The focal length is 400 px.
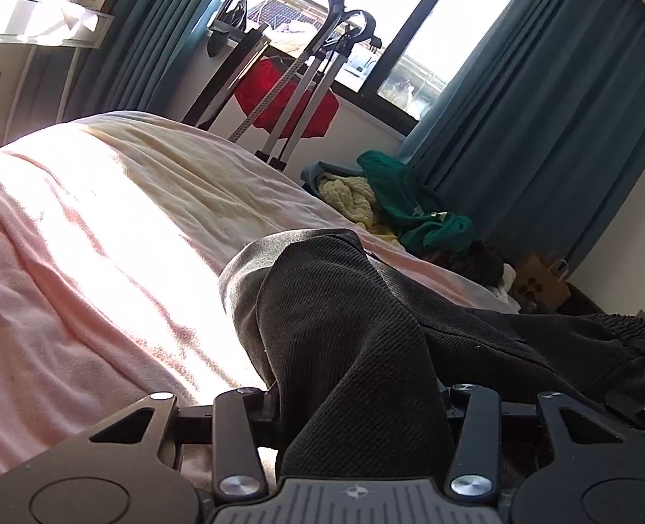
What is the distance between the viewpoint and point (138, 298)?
25.3cm

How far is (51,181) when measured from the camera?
309 mm

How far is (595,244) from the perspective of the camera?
1947 millimetres

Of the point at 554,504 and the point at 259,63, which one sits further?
the point at 259,63

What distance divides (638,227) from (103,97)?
2.81 meters

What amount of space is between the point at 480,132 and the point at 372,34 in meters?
0.92

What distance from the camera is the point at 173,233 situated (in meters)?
0.35

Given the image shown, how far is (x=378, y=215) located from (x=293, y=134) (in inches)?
22.02

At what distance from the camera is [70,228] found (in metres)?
0.27

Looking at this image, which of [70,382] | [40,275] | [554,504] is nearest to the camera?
[554,504]

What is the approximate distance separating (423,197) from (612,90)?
4.216ft

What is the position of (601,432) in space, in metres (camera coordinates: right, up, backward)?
(0.063, -0.039, -0.068)

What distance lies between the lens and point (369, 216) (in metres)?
1.55

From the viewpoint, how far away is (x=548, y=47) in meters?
1.49

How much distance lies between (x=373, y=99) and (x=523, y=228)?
3.340 feet

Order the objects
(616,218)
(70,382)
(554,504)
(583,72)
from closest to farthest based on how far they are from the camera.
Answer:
(554,504), (70,382), (583,72), (616,218)

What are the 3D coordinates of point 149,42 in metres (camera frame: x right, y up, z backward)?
(-0.772, 0.951, -1.421)

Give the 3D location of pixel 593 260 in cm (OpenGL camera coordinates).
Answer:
(156.4, 1.8, -192.0)

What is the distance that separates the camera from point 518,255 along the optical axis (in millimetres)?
1952

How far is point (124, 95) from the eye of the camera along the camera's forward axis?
1.51 meters

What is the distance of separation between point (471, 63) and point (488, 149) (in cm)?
42.5

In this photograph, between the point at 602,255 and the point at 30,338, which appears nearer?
the point at 30,338

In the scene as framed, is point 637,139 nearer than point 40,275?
No
